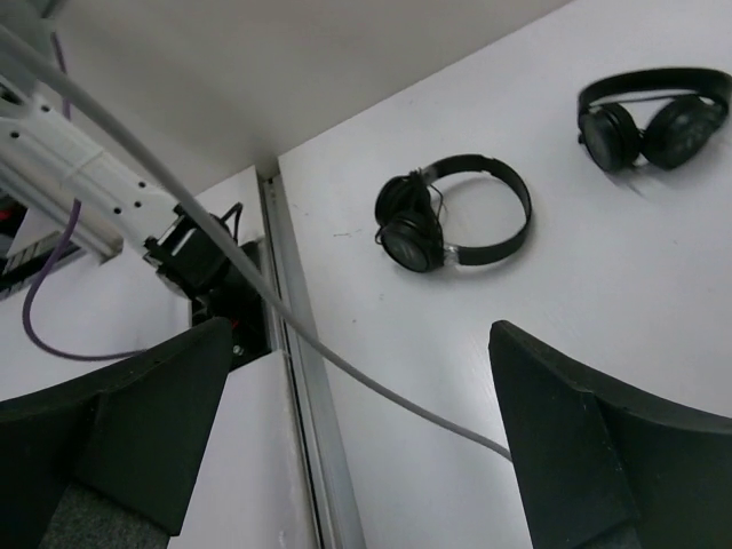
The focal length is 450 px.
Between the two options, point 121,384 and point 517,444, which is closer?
point 121,384

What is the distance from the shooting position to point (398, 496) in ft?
1.22

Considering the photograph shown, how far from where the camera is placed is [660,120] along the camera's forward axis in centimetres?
42.8

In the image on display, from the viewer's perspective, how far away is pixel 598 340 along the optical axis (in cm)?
38.6

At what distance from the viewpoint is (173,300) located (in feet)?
2.11

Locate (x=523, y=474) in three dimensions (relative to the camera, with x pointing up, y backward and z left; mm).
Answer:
(-53, -116, -38)

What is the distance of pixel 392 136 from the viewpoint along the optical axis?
68.6 cm

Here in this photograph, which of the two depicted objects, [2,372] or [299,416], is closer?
[299,416]

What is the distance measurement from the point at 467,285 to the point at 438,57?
0.46 m

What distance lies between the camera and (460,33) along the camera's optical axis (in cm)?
72.1

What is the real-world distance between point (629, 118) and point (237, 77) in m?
0.54

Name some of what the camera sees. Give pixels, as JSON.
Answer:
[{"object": "thin cable", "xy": [400, 398]}]

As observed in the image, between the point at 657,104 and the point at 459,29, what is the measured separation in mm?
338

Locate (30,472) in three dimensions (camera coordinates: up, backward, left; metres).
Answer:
(-0.029, -0.064, 0.050)

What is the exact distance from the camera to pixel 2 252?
1.16 meters

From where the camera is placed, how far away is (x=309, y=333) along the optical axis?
495mm

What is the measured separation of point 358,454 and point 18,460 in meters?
0.37

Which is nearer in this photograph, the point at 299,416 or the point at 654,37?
the point at 299,416
